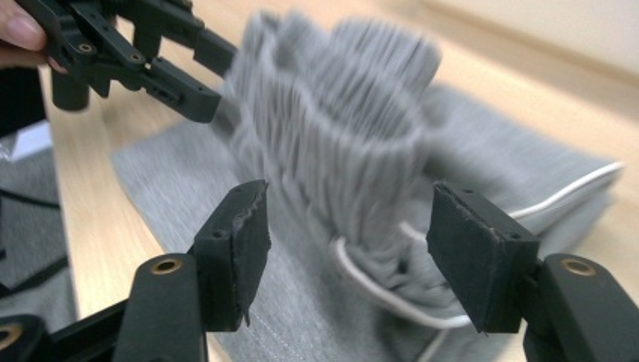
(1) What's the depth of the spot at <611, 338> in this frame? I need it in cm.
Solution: The spot at <611, 338> sits about 4.9 cm away.
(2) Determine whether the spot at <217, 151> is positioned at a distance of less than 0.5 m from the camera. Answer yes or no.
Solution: yes
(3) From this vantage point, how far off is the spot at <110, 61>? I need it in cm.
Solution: Close to 17.5 cm.
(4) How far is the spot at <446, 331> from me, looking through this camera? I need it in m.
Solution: The depth is 0.122 m.
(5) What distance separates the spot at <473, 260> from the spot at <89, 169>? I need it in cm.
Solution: About 27.2 cm apart.
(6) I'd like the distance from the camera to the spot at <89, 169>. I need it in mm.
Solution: I'd say 247 mm.
